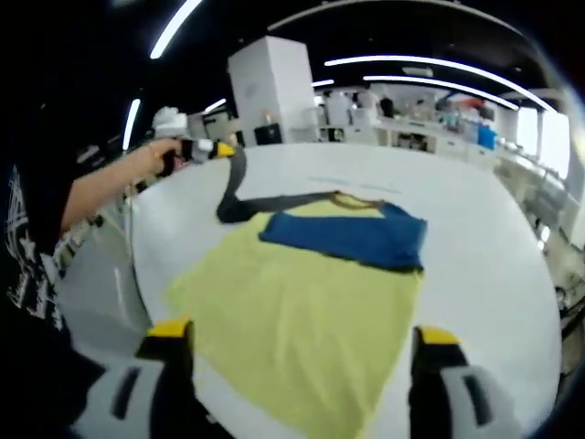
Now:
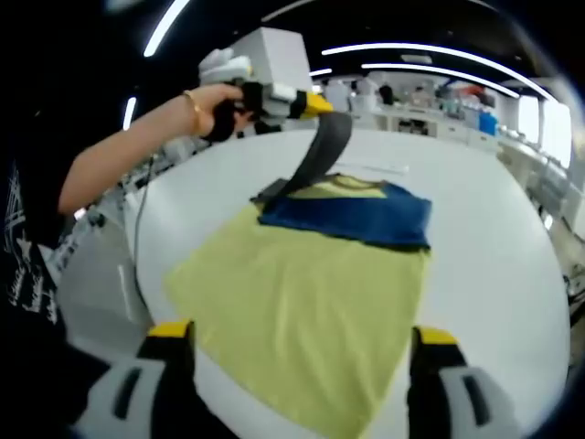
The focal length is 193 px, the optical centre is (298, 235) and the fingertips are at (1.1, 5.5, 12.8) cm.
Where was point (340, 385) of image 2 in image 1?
[335, 395]
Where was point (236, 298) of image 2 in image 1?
[237, 312]
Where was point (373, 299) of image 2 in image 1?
[367, 318]
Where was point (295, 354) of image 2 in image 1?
[293, 366]
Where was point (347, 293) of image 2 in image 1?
[343, 311]
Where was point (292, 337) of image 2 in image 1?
[291, 350]
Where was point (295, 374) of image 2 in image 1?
[293, 384]
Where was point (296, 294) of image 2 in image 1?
[295, 311]
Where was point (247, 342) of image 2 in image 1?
[247, 353]
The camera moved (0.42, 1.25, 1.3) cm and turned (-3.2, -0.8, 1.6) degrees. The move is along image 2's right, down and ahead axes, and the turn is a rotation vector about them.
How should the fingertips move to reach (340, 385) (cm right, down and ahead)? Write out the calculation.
Same point in image 1: (335, 395)
Lens distortion: too large to triangulate
Estimated depth ≈ 12.9 cm
Right of the camera ≈ 3.7 cm
Down from the camera ≈ 13.2 cm
Offset = (right, down, depth) − fingertips = (3.7, 13.2, 12.9) − (1.1, 5.5, 12.8) = (2.6, 7.7, 0.1) cm
Between the fingers? no
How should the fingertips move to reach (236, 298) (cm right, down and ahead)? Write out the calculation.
Same point in image 1: (237, 312)
Lens distortion: small
Without the rotation = (237, 312) rotated by (3.2, 0.8, -1.6) degrees = (243, 301)
Disparity in x = 243 − 236 = 7 px, too small to triangulate
Estimated depth ≈ 23.0 cm
Right of the camera ≈ -8.1 cm
Down from the camera ≈ 8.2 cm
Offset = (right, down, depth) − fingertips = (-8.1, 8.2, 23.0) − (1.1, 5.5, 12.8) = (-9.2, 2.7, 10.2) cm
Between the fingers? no
